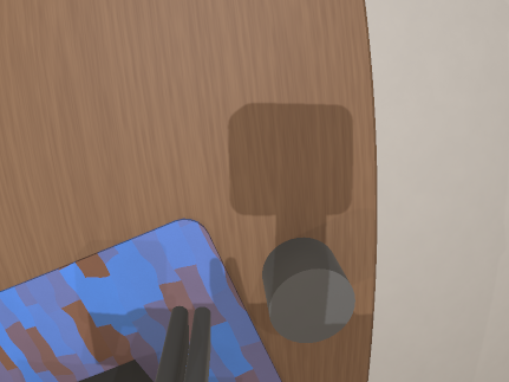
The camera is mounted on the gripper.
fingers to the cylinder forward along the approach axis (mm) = 66
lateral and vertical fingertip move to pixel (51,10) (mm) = left by 78, up by 105
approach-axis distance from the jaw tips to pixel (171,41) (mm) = 100
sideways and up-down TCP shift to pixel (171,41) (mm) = left by 17, up by 86
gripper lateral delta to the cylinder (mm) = right by 46
